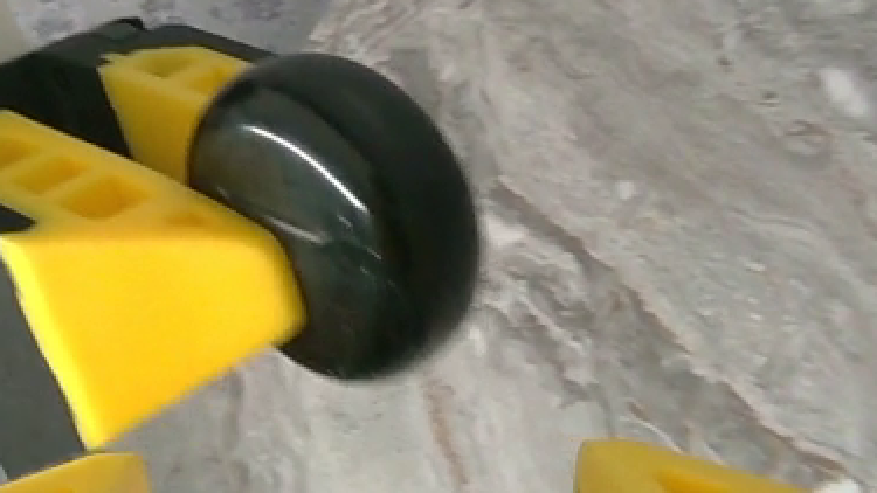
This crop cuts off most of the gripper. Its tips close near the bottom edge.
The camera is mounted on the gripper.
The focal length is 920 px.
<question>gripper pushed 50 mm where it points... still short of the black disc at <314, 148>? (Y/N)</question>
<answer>N</answer>
